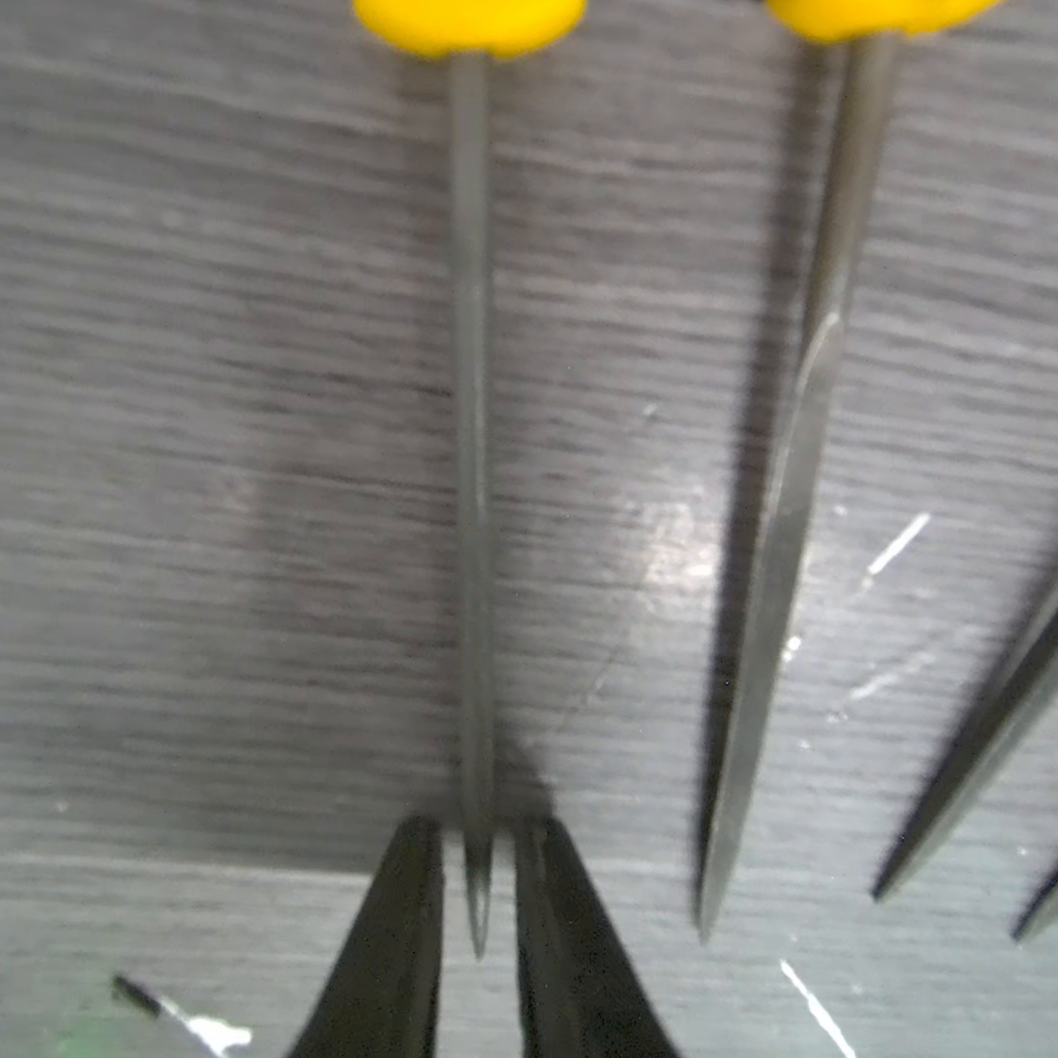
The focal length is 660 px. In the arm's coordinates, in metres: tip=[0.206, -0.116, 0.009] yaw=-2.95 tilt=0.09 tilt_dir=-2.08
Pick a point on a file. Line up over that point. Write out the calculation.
File: at (468, 434)
Where the gripper would land: (469, 860)
Gap right in the image ≈ 0.000 m
Gap up in the image ≈ 0.062 m
Image right, in the arm's axes = (cos(yaw), sin(yaw)) = (cos(-2.95), sin(-2.95)) = (-0.982, -0.190)
Image up, in the arm's axes = (-sin(yaw), cos(yaw)) = (0.190, -0.982)
Move = gap right * image right + gap up * image up = 0.000 * (-0.982, -0.190) + 0.062 * (0.190, -0.982) = (0.012, -0.061) m
Target = tip + move = (0.206, -0.116) + (0.012, -0.061) = (0.218, -0.177) m
Length of the move = sqrt(0.012^2 + (-0.061)^2) = 0.062 m
Already lined up (within 0.02 m)? 0.062 >= 0.02, so no
